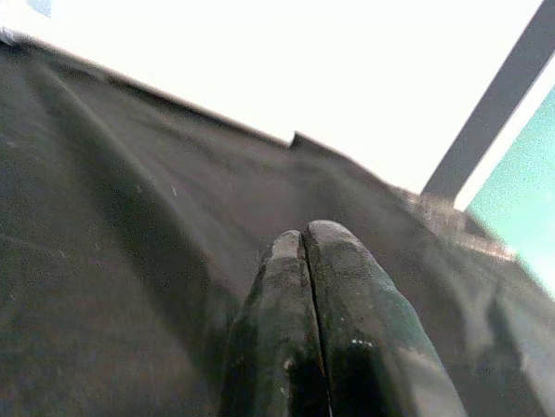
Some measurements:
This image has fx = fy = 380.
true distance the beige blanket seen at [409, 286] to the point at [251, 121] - Not visible
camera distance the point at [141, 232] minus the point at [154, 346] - 57 mm
